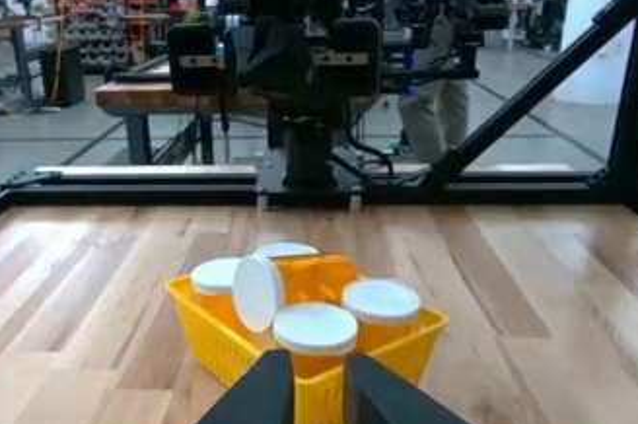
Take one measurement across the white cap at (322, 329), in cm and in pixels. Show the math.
True size ~ 4.3 cm
Opposite edges: (275, 329), (356, 329)
Size in pixels = 356 - 275 = 81 px
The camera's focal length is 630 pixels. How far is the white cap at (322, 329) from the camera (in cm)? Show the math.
Depth = focal length * true size / size in pixels = 630 * 4.3 / 81 = 33.4 cm
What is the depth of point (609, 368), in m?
0.416
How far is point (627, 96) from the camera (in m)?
0.674
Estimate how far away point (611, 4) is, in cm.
64.0
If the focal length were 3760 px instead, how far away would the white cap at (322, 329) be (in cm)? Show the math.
Depth = focal length * true size / size in pixels = 3760 * 4.3 / 81 = 199.6 cm
